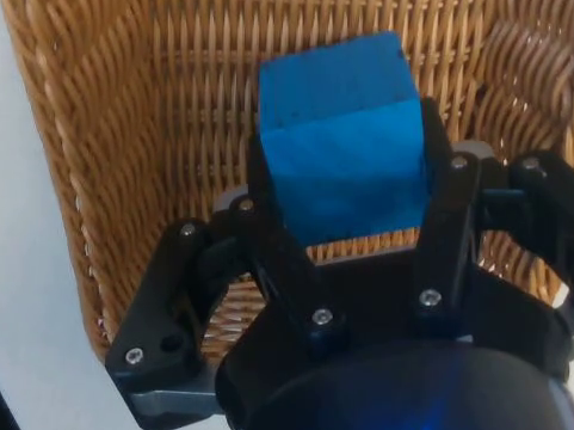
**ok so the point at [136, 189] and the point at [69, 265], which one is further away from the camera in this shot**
The point at [69, 265]

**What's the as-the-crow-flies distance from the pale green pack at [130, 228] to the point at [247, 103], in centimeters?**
I'd need a view that shows the pale green pack, and this one doesn't.

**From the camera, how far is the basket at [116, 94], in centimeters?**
26.6 cm

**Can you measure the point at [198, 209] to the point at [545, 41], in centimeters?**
15.7 cm

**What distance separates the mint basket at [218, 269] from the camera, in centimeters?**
I don't see a mint basket.

